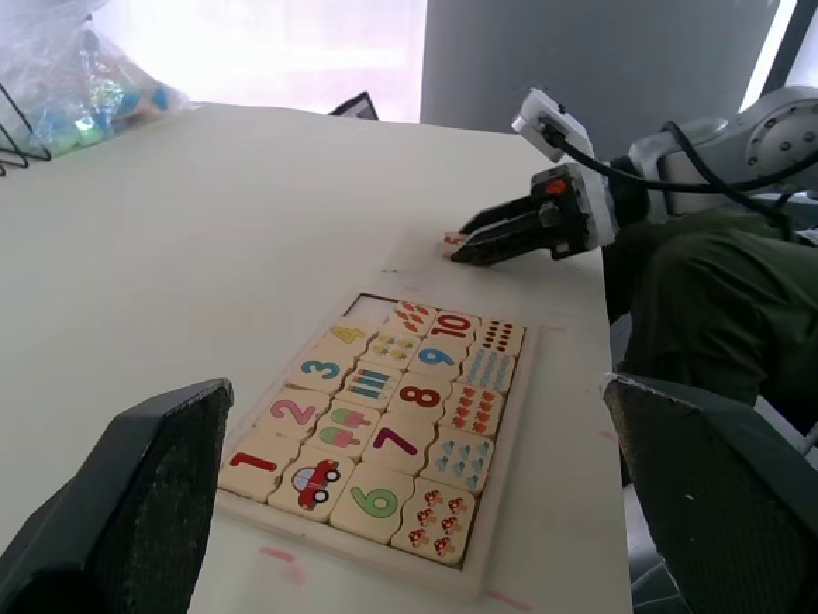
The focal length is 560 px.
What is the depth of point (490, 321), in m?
0.359
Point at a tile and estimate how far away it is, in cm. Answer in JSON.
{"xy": [454, 242], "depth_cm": 45.7}
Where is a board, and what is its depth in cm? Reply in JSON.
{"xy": [390, 427], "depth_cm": 27.6}
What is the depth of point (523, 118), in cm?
38.5
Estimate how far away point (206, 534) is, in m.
0.087
